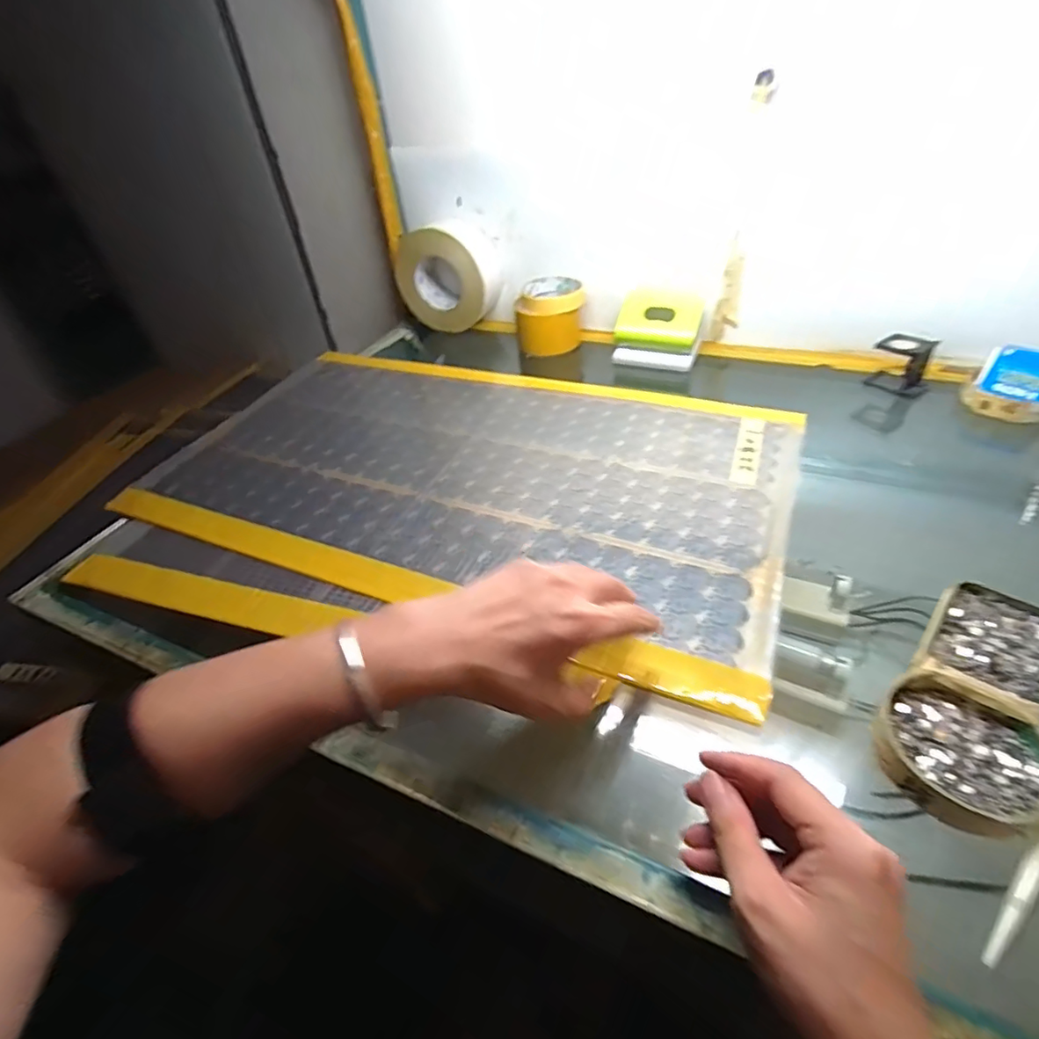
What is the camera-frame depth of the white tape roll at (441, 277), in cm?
78.2
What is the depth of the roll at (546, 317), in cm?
74.9
